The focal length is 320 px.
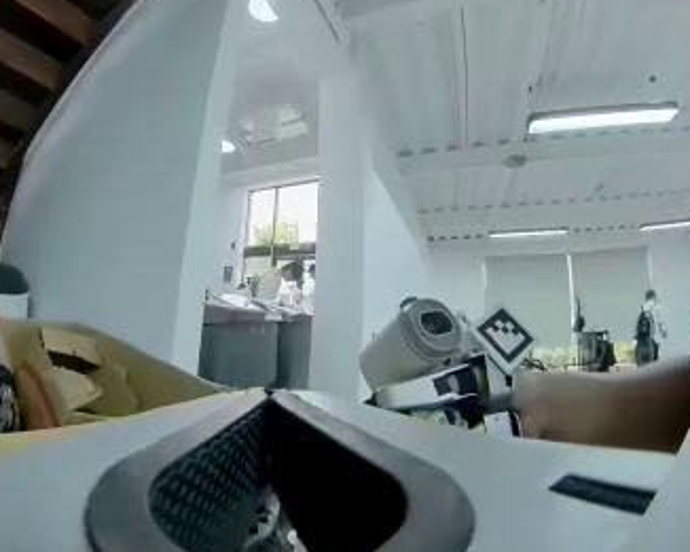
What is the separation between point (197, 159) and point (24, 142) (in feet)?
4.193

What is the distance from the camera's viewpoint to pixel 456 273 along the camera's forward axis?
5.891 m

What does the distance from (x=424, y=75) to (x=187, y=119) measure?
6.097ft

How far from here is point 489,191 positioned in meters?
4.144

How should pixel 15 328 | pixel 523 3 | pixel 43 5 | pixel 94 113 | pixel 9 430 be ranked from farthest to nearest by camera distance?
pixel 523 3, pixel 94 113, pixel 43 5, pixel 15 328, pixel 9 430

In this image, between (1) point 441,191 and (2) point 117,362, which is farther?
(1) point 441,191

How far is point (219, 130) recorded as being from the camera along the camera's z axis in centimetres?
83.0

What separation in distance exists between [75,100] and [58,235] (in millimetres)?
886

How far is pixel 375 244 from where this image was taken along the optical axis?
5.397ft

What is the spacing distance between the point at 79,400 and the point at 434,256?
599.3 centimetres

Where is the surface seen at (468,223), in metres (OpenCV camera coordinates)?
(1.891, -0.763, 4.850)

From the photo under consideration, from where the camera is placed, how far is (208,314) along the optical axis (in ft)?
3.169

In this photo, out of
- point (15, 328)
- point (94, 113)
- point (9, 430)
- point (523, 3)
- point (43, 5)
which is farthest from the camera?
point (523, 3)

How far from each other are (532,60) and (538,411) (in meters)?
2.386

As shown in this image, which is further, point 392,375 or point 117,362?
point 117,362

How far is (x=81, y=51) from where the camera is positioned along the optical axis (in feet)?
2.937

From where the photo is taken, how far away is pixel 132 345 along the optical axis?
696mm

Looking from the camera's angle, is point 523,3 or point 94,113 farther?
point 523,3

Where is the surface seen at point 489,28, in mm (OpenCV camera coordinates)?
(954, -1422, 1585)

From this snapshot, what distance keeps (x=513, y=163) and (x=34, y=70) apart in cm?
324.6

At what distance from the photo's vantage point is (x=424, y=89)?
85.76 inches

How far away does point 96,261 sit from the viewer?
33.74 inches

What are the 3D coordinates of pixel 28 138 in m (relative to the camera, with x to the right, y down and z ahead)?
(-1.564, -0.672, 1.009)
